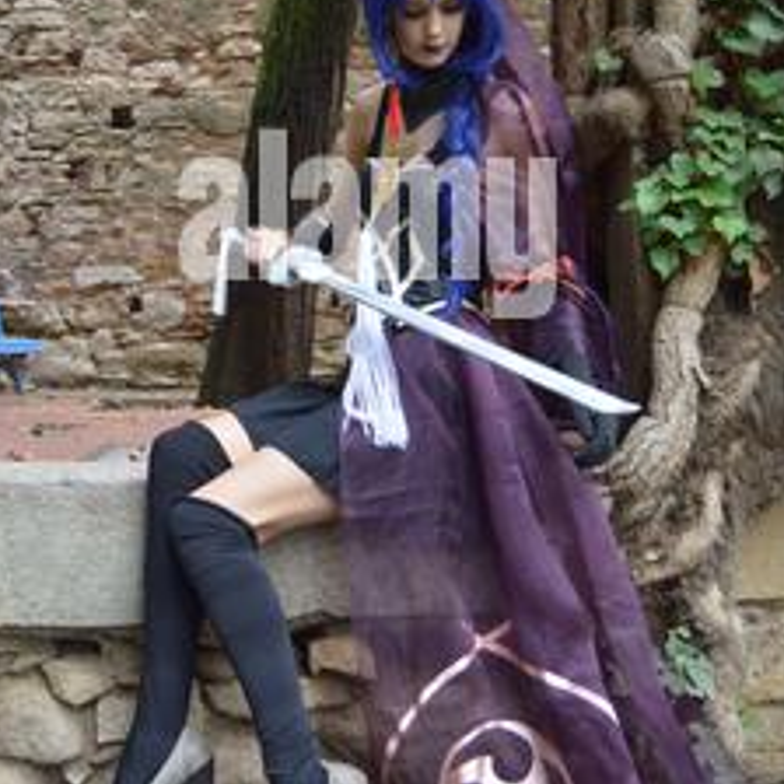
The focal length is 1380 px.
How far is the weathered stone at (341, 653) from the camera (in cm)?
252.5
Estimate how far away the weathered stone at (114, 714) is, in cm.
250.6
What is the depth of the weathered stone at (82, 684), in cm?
250.6
